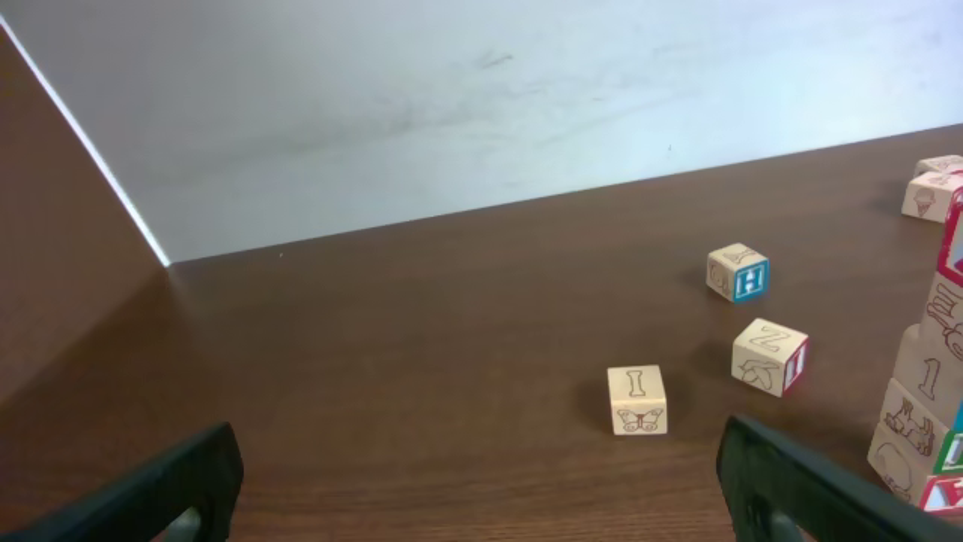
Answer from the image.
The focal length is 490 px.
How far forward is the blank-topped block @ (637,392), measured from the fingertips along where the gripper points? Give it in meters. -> 0.148 m
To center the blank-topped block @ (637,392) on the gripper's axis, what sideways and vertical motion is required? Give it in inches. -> right 3.5 in, then down 4.4 in
